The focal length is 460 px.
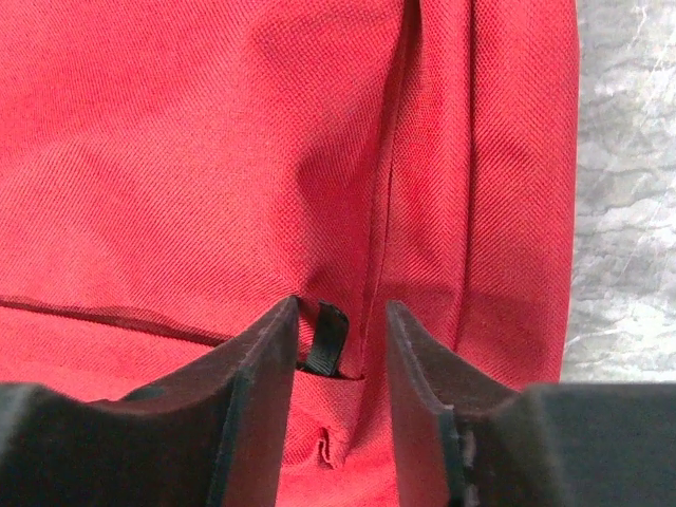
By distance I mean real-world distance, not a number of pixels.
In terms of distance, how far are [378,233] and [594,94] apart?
10.9 cm

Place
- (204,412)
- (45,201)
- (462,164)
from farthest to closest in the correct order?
(45,201), (462,164), (204,412)

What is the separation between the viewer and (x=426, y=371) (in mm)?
86

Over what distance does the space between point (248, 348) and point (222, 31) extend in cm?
9.8

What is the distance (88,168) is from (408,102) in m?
0.112

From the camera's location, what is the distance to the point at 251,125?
0.463ft

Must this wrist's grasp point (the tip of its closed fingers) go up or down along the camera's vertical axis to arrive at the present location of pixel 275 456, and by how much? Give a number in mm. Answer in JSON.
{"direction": "down", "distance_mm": 32}

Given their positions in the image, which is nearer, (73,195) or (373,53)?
(373,53)

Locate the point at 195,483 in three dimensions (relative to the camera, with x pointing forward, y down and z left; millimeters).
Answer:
(62, 31, 19)

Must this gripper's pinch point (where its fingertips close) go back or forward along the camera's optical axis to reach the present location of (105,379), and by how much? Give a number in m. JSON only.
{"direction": "forward", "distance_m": 0.043}

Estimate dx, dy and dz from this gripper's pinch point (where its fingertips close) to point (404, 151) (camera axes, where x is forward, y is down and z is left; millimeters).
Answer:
(12, -54, -23)

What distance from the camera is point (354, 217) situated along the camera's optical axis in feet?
0.517

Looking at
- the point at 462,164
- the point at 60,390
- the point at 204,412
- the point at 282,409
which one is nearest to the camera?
the point at 204,412

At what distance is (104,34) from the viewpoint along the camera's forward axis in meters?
0.156

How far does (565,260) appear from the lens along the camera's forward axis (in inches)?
6.17

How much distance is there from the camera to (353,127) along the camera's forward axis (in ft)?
0.476

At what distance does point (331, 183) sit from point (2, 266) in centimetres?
14.2

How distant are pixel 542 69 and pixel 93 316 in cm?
18.7

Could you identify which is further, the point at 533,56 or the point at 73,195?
the point at 73,195

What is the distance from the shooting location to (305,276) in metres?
0.149

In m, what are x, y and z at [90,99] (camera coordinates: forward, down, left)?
(0.157, -0.052, 0.084)

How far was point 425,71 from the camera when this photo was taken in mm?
152

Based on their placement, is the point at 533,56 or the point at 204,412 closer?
the point at 204,412

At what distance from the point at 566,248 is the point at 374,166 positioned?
73 millimetres

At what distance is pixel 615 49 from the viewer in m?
0.177

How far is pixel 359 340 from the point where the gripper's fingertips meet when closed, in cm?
2.4

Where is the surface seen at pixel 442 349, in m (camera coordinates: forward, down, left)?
(0.098, 0.021, -0.023)
